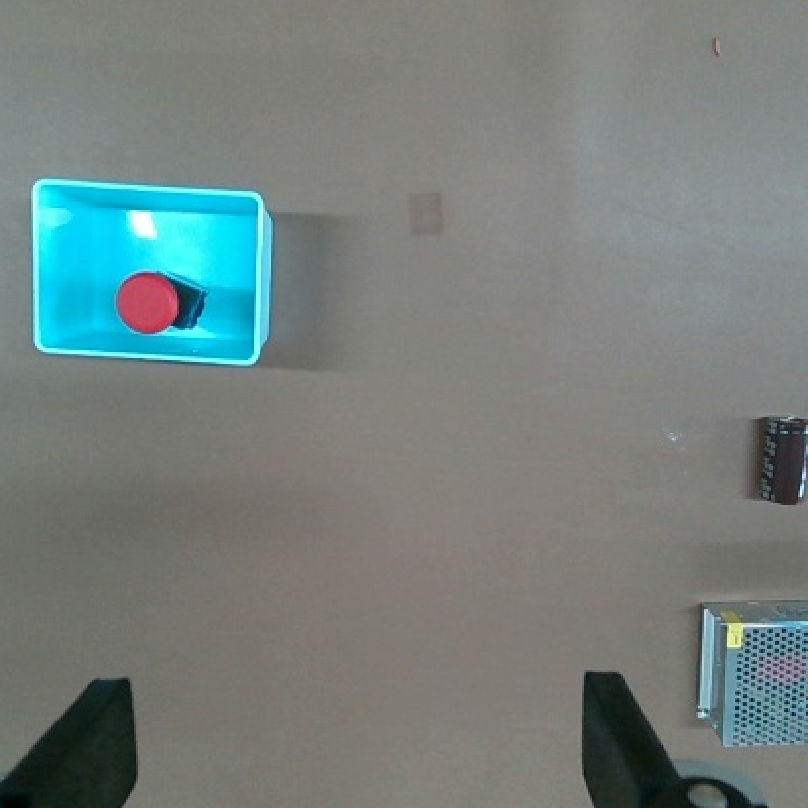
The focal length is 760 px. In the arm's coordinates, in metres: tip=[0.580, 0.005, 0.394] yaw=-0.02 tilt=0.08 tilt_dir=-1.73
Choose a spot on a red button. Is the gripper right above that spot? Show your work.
Red button: pixel (144, 297)
Where the gripper would land: (402, 400)
Offset right in the picture ≈ -0.157 m
Offset up in the picture ≈ 0.081 m
Picture right, in the arm's axes = (cos(yaw), sin(yaw)) = (cos(-0.02), sin(-0.02)) = (1.000, -0.020)
Picture up, in the arm's axes = (-sin(yaw), cos(yaw)) = (0.020, 1.000)
Move = offset right × picture right + offset up × picture up = -0.157 × (1.000, -0.020) + 0.081 × (0.020, 1.000) = (-0.155, 0.084) m
Target = tip + move = (0.580, 0.005) + (-0.155, 0.084) = (0.425, 0.089) m
Length of the move = √((-0.155)² + 0.084²) = 0.176 m
Lined up (within 0.02 m)? 0.176 ≥ 0.02, so no
